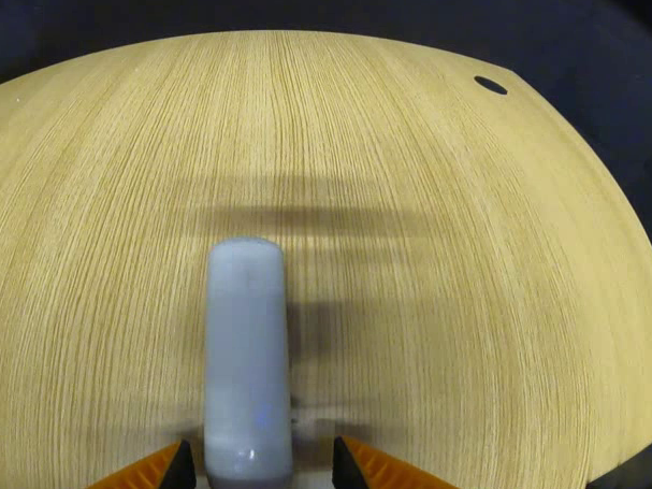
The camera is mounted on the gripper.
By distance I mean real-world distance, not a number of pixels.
| point-to-point distance the spot at (x=444, y=262)–the spot at (x=20, y=429) | 32.0 cm |
| the spot at (x=444, y=262) vs the spot at (x=22, y=432) farther | the spot at (x=444, y=262) |
| the spot at (x=267, y=214) distance from viewpoint | 24.1 cm |
| depth of the spot at (x=186, y=153) | 27.0 cm |
| the spot at (x=159, y=456) camera depth | 10.2 cm |
| depth of the spot at (x=348, y=322) | 20.5 cm |
